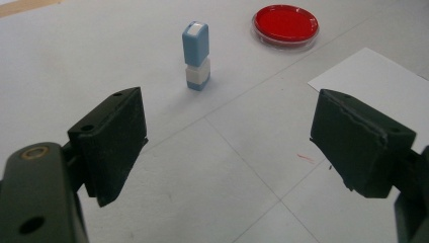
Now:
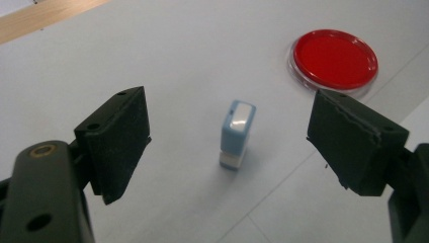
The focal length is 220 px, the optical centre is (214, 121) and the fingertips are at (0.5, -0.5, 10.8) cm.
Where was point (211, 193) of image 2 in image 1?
[179, 104]
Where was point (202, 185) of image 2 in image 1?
[172, 99]
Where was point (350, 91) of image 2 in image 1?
[298, 42]
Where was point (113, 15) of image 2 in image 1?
out of view
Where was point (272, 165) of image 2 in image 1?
[228, 88]
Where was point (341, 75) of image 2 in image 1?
[290, 32]
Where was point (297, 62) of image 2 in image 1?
[258, 26]
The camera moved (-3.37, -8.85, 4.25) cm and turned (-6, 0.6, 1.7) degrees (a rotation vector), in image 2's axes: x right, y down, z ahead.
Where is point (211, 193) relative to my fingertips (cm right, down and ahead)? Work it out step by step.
In image 1: (179, 104)
Lens distortion: small
Without the rotation = (179, 104) rotated by (6, -0.6, -1.7) degrees = (175, 82)
Parallax in y = 82 - 193 = -111 px
Pixels from centre = 82 - 121 = -39 px
Depth = (focal length * move down - pixels from centre * move ahead) / parallax = (220 * (-8.85) - (-39) * 4.25) / (-111) = (-1947 - (-165.75)) / (-111) = -1781.25 / (-111) = 16.0 cm
Right of the camera = (x - centre x) * depth / focal length = (211 - 214) * 16.0 / 220 = -0.2 cm
Down from the camera = (y - centre y) * depth / focal length = (193 - 121) * 16.0 / 220 = 5.2 cm
From the fingertips = (right, down, depth) - fingertips = (-0.2, 5.2, 16.0) - (0.5, -0.5, 10.8) = (-0.7, 5.7, 5.2) cm
If I closed now, would that point be between the fingertips? no
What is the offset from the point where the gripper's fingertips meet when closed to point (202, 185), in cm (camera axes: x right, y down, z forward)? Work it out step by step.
In image 1: (172, 99)
Lens distortion: small
Without the rotation = (172, 99) rotated by (6, -0.6, -1.7) degrees = (168, 77)
Parallax in y = 77 - 185 = -108 px
Pixels from centre = 77 - 121 = -44 px
Depth = (focal length * move down - pixels from centre * move ahead) / parallax = (220 * (-8.85) - (-44) * 4.25) / (-108) = (-1947 - (-187)) / (-108) = -1760 / (-108) = 16.3 cm
Right of the camera = (x - centre x) * depth / focal length = (202 - 214) * 16.3 / 220 = -0.9 cm
Down from the camera = (y - centre y) * depth / focal length = (185 - 121) * 16.3 / 220 = 4.7 cm
From the fingertips = (right, down, depth) - fingertips = (-0.9, 4.7, 16.3) - (0.5, -0.5, 10.8) = (-1.4, 5.2, 5.5) cm
If I closed now, would that point be between the fingertips? no
